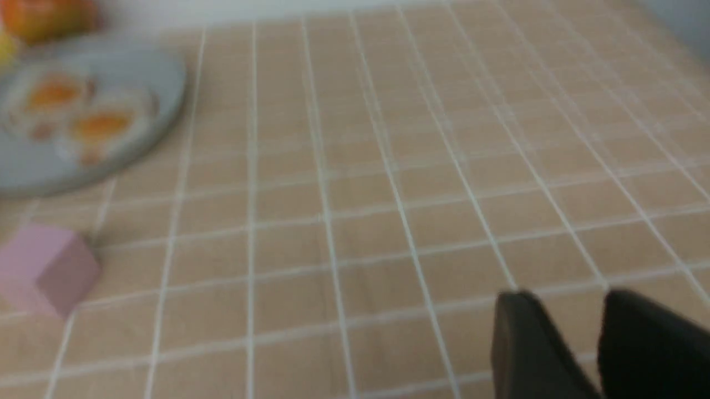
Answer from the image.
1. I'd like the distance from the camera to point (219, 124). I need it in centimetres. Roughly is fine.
Approximately 40 cm
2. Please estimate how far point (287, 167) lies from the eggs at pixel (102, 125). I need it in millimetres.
Approximately 152 mm
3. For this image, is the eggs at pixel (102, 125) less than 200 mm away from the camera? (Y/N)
N
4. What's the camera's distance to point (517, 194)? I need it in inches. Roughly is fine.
Approximately 13 in
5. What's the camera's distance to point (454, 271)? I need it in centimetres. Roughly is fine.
Approximately 28 cm
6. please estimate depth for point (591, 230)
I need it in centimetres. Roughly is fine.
Approximately 30 cm
